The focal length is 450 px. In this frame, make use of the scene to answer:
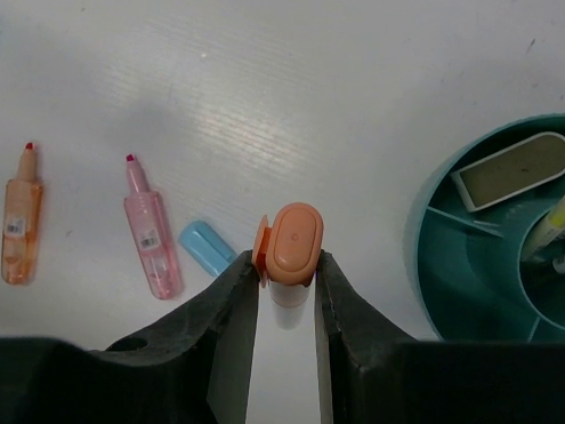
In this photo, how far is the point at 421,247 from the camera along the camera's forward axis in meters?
0.30

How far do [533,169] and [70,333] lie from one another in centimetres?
35.8

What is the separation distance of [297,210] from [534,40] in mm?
278

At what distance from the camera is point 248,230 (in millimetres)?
342

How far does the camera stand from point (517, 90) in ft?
1.01

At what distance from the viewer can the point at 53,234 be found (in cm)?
36.9

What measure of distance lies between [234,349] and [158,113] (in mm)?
282

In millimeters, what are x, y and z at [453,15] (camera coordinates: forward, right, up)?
(314, 124, 142)

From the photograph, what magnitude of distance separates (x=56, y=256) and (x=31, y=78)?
146 mm

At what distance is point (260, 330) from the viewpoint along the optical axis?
0.34m

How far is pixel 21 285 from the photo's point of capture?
37.5 cm

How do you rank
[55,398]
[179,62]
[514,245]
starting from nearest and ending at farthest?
[55,398]
[514,245]
[179,62]

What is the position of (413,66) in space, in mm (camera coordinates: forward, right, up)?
(319, 96, 105)

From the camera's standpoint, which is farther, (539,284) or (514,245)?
(539,284)

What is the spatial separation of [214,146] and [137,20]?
0.12 meters

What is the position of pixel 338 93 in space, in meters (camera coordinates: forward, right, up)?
(0.329, 0.042, 0.088)

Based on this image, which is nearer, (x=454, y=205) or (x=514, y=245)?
(x=514, y=245)

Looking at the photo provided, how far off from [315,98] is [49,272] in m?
0.25

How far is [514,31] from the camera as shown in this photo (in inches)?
12.10

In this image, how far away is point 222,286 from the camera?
110 mm

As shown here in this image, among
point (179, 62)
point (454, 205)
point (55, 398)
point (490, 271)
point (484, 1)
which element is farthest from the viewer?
point (179, 62)

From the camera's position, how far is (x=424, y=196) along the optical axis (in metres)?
0.32

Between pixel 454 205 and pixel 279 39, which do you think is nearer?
pixel 454 205
